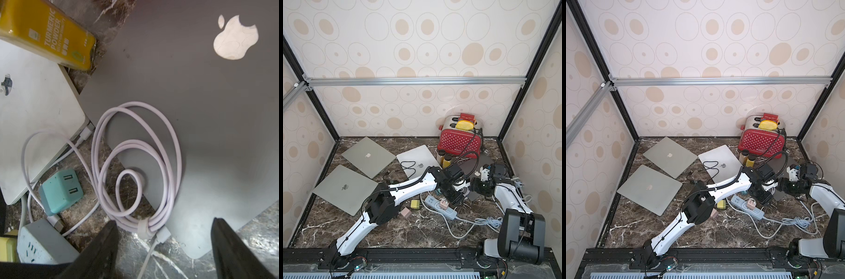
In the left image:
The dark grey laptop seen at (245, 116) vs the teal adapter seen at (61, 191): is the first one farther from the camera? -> No.
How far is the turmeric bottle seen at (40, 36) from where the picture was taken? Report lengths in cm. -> Approximately 16.1 cm.
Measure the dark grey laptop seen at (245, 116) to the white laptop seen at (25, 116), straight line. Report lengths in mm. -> Approximately 297 mm.
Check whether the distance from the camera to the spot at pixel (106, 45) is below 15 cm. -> No.
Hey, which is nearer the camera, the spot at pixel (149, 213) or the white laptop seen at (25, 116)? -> The spot at pixel (149, 213).
